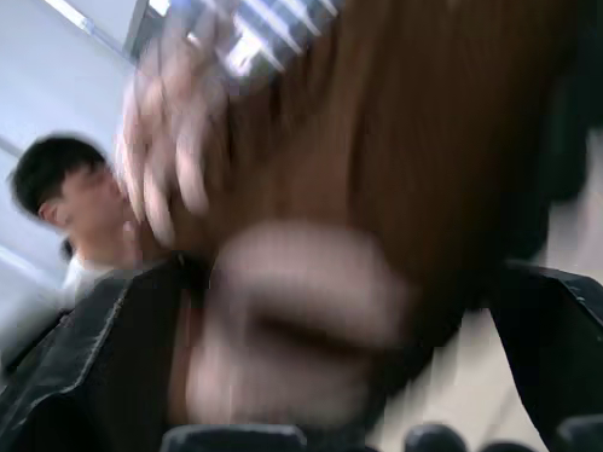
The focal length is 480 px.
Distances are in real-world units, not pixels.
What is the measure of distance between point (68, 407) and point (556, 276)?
0.245 ft

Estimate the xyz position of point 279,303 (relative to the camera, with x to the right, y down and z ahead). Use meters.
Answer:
(-0.004, 0.016, 0.095)

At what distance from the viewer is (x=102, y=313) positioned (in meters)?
0.07

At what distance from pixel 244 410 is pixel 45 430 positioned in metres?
0.06

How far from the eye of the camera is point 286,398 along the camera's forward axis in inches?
4.01

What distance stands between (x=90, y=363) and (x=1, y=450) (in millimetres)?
13

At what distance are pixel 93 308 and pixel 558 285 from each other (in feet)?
0.23

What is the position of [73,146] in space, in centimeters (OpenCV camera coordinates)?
(-47.8, -16.5, 100.5)

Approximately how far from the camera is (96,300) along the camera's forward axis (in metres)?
0.07

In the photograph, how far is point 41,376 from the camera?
0.06 metres

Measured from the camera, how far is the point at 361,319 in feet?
0.30

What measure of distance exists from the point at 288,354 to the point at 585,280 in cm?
5.6

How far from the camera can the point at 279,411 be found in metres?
0.10

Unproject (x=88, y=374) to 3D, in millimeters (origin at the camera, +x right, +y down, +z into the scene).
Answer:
(-26, 18, 58)

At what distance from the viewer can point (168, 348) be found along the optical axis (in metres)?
0.09

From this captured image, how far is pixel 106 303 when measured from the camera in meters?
0.07

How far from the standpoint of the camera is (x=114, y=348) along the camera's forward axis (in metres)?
0.06
